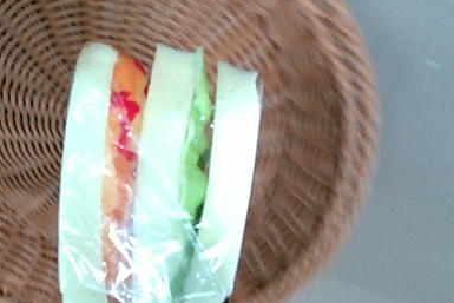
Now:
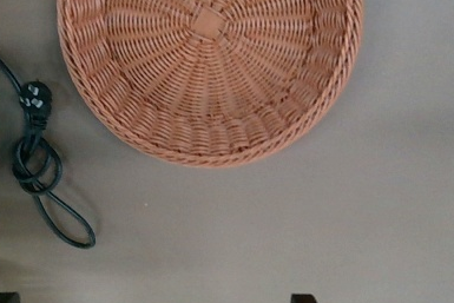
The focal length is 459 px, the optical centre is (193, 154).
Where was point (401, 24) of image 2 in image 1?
[391, 230]
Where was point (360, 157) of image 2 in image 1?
out of view
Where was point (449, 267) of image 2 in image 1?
out of view
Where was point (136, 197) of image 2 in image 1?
out of view
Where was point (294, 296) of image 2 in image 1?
on the gripper
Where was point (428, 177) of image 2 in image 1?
out of view
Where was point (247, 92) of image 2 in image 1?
hidden
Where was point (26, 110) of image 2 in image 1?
out of view
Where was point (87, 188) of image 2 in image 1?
out of view
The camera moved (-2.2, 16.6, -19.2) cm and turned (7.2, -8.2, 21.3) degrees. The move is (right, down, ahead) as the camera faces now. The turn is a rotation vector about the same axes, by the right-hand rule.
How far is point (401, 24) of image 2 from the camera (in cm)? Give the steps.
In image 1: (391, 230)
Lens distortion: small
Without the rotation = (391, 230) rotated by (-7.2, 8.2, -21.3) degrees = (506, 199)
Parallax in y = 199 − 24 = 175 px
Pixels from centre = 199 − 154 = 45 px
Depth = (focal length × move down − pixels from centre × move ahead) ÷ parallax = (459 × 16.6 − 45 × (-19.2)) ÷ 175 = (7619.4 − (-864)) ÷ 175 = 8483.4 ÷ 175 = 48.5 cm
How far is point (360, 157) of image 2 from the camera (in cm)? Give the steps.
In image 1: out of view, so can't triangulate
Depth by eye ≈ 54.2 cm
